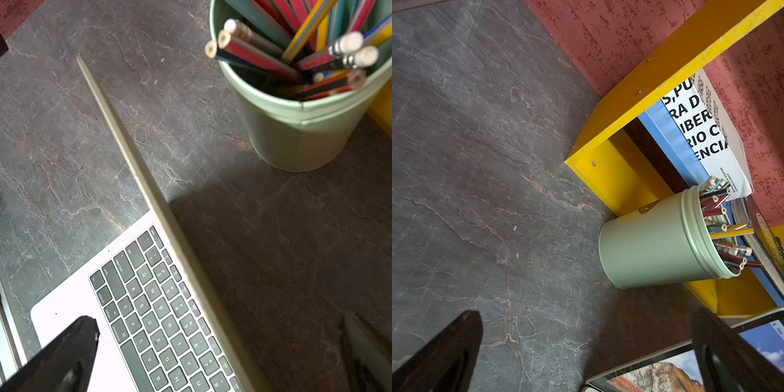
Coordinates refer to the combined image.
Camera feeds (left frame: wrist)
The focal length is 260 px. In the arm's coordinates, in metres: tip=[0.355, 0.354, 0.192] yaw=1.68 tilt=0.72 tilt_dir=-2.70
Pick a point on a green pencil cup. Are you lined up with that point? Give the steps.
Green pencil cup: at (299, 133)
Where the gripper would land if lowered vertically: (264, 274)
Offset right in the image: about 0.037 m
Offset up in the image: about 0.090 m
Image right, in the arm's axes = (cos(yaw), sin(yaw)) = (cos(1.68), sin(1.68)) = (-0.109, 0.994)
Image up, in the arm's axes = (-sin(yaw), cos(yaw)) = (-0.994, -0.109)
Move = offset right * image right + offset up * image up = 0.037 * (-0.109, 0.994) + 0.090 * (-0.994, -0.109) = (-0.093, 0.027) m
Target = tip + move = (0.355, 0.354) + (-0.093, 0.027) = (0.262, 0.381) m
Length of the move = sqrt((-0.093)^2 + 0.027^2) = 0.097 m
Lined up (within 0.02 m)? 0.097 >= 0.02, so no
